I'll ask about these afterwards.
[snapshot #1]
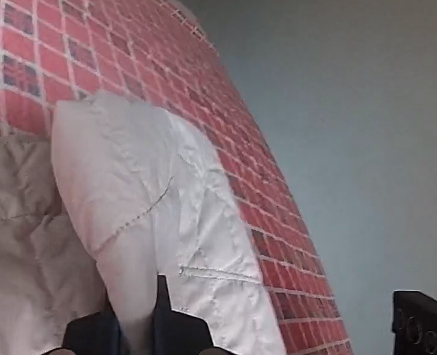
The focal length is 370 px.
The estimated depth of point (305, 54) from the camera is 1.57 m.
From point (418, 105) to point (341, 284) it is 0.71 m.
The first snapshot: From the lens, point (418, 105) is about 1.23 m away.
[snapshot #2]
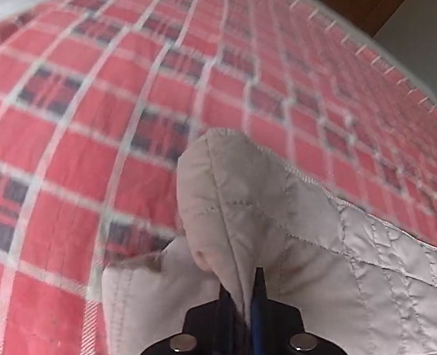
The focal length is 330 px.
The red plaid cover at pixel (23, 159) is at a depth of 0.18 m.
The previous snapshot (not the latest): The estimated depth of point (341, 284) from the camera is 1.24 m.
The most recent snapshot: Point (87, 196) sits 0.19 m from the camera.
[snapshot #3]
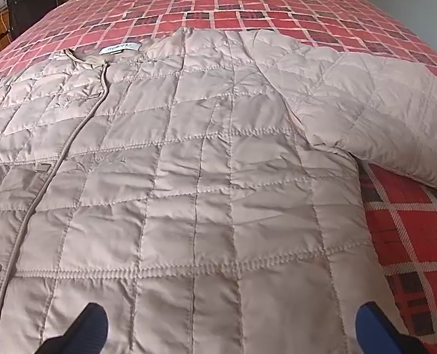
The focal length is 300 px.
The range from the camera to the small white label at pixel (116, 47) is 0.39 m.
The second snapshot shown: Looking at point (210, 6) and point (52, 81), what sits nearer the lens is point (52, 81).
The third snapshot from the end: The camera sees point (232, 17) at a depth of 1.89 m.
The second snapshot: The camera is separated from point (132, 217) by 0.19 m.
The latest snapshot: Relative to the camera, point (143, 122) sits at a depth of 0.26 m.
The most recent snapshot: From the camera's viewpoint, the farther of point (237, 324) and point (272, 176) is point (272, 176).
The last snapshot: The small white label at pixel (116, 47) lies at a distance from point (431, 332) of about 0.48 m.
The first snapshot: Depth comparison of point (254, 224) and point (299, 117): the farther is point (299, 117).
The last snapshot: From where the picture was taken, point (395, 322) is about 0.12 m away.
